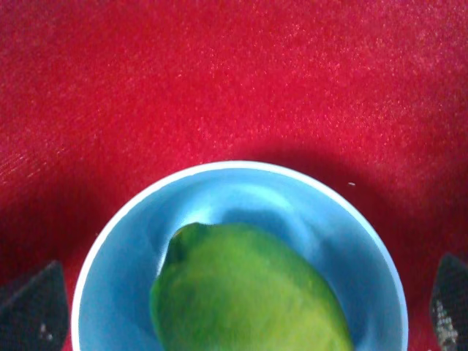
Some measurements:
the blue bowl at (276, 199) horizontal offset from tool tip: Right: 0.6 inches
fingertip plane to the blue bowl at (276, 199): 2.9 inches
